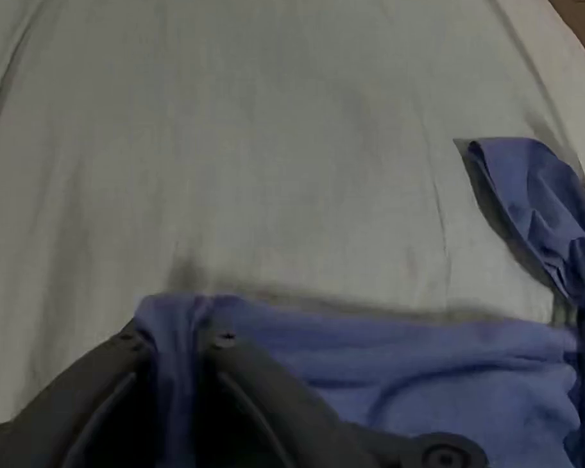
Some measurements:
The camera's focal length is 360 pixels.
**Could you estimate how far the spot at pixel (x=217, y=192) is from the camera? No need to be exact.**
17 centimetres

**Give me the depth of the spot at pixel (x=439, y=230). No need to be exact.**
21 centimetres

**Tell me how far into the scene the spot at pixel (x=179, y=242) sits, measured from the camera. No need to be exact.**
16 centimetres

